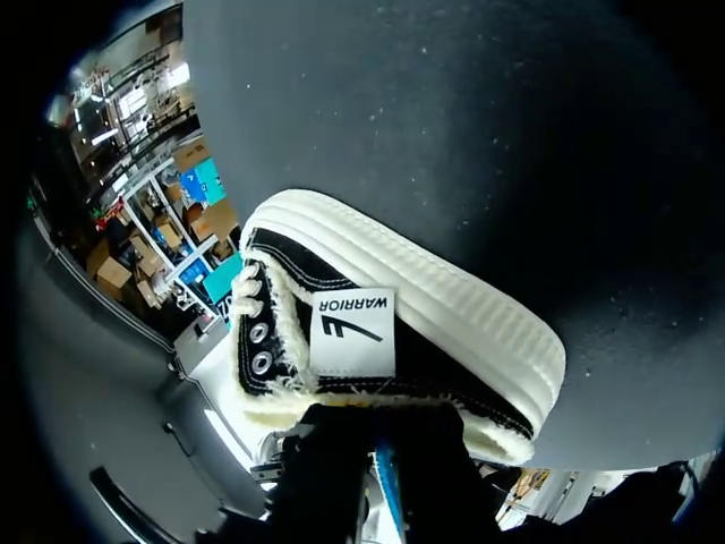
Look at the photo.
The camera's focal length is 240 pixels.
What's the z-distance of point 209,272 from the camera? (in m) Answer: 2.426 metres
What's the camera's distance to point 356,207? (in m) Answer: 0.124 metres
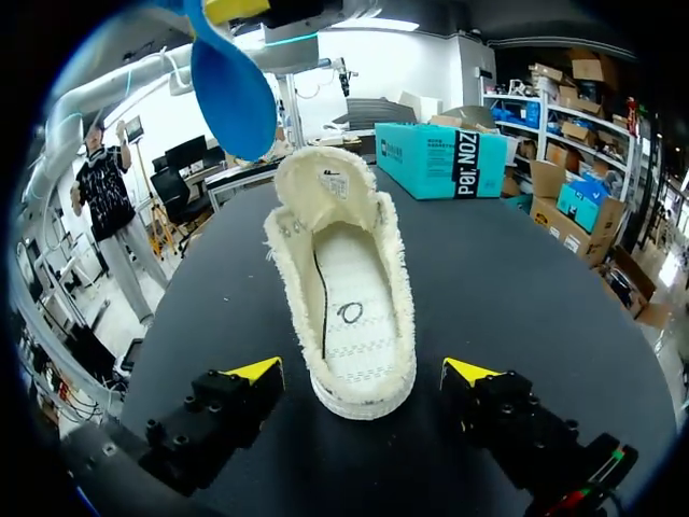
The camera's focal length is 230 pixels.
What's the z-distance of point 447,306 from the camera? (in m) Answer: 0.208 metres
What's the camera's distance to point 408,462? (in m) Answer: 0.107 metres
